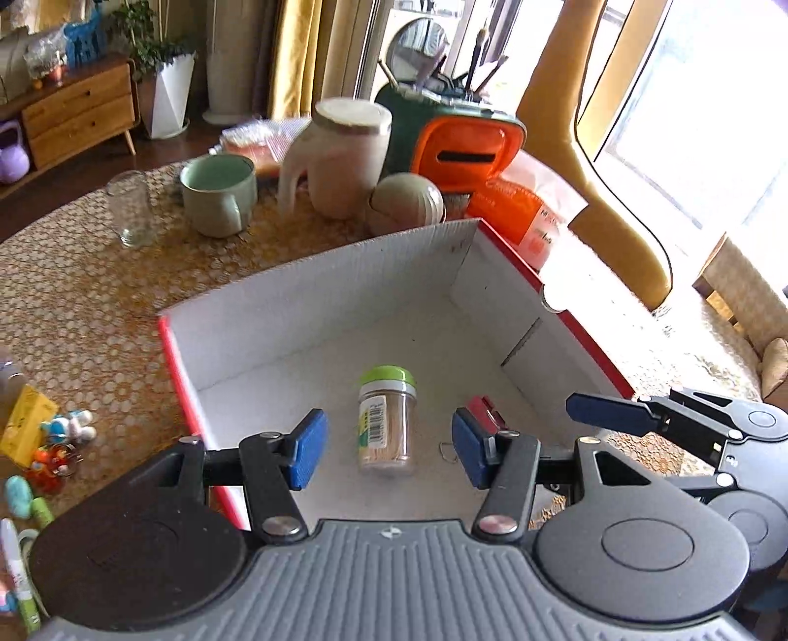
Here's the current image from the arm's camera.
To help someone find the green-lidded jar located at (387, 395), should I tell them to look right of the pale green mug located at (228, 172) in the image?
yes

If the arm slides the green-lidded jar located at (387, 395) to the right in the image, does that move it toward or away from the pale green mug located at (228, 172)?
away from

